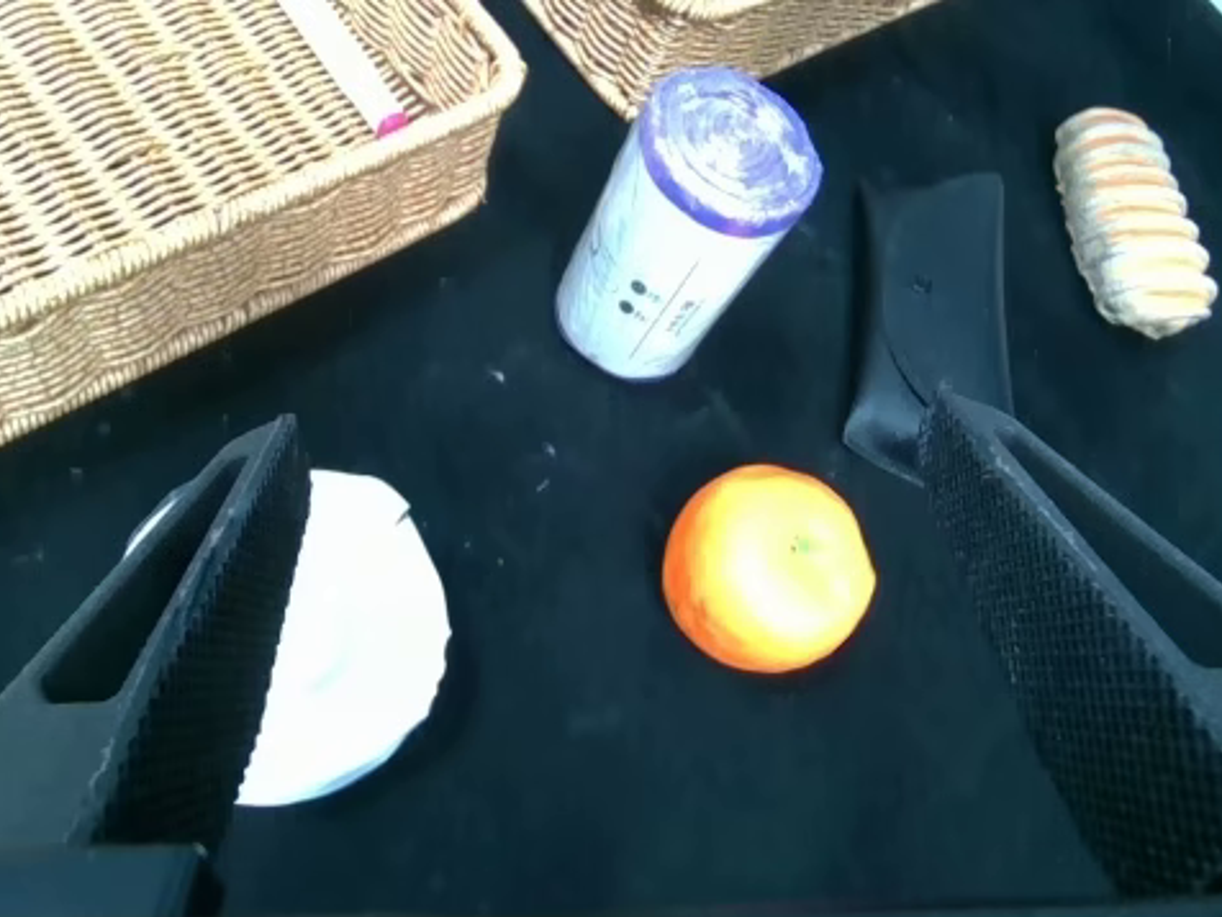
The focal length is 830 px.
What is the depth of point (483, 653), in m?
0.292
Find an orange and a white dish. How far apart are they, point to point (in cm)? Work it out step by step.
Orange: pixel (768, 566), depth: about 28.3 cm
White dish: pixel (358, 643), depth: about 25.5 cm
Difference in the image plane: about 13.5 cm
Depth difference = 28.3 - 25.5 = 2.8 cm
Distance = sqrt(difference in the image plane^2 + depth difference^2) = sqrt(13.5^2 + 2.8^2) = 13.8 cm
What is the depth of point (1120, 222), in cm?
44.5
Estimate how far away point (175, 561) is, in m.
0.093
